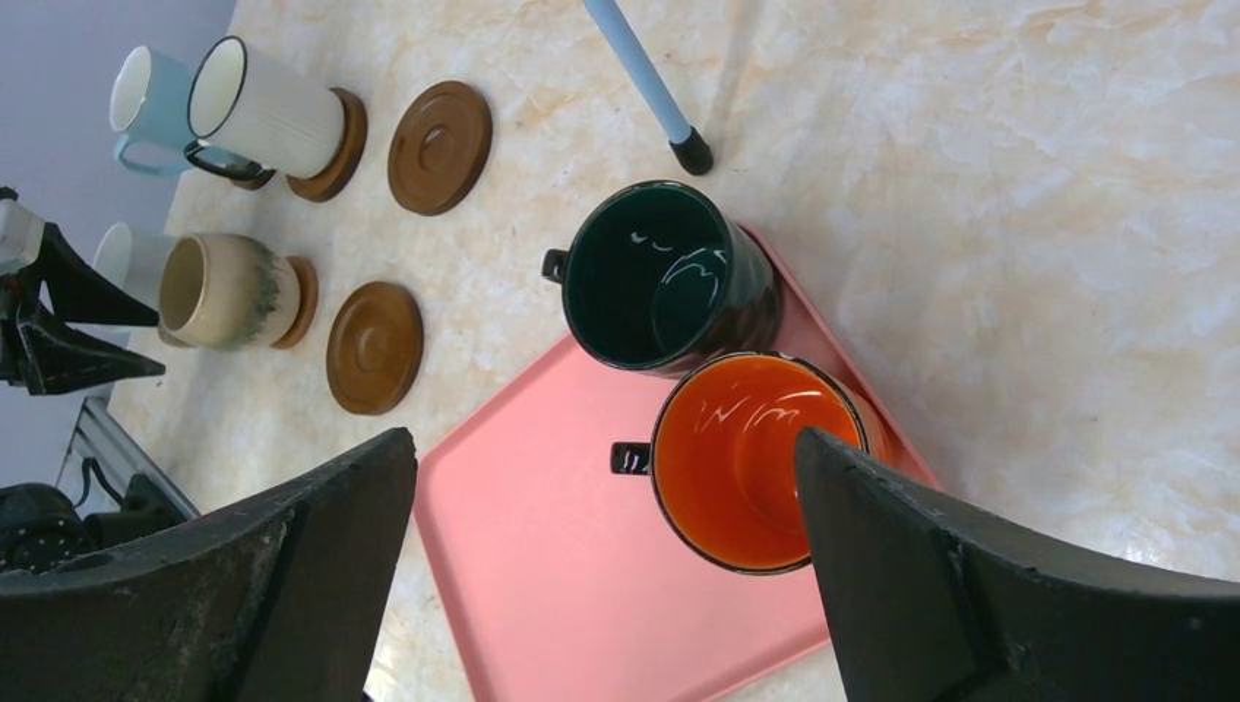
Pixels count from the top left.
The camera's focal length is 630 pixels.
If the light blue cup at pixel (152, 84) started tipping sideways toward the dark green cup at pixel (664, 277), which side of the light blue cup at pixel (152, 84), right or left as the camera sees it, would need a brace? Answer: Right.
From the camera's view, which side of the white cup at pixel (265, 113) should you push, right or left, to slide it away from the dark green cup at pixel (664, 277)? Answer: Right.
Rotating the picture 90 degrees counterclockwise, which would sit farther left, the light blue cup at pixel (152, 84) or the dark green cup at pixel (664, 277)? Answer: The light blue cup.
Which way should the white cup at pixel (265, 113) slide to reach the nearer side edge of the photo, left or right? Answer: Left.
